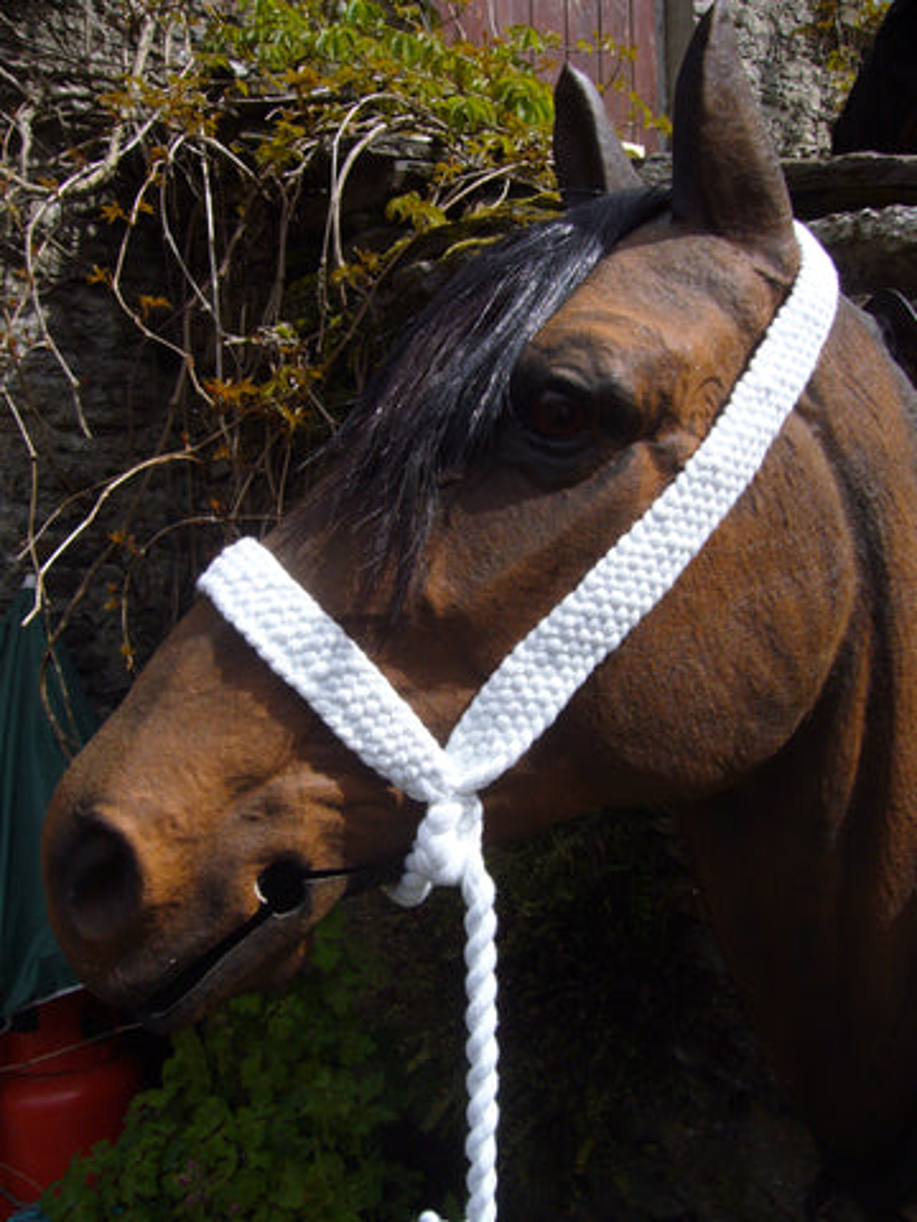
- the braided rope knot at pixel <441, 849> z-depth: 26 in.
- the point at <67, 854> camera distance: 25 in.
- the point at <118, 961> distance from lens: 26 in.
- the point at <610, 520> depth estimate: 26 in.
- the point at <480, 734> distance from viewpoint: 26 in.
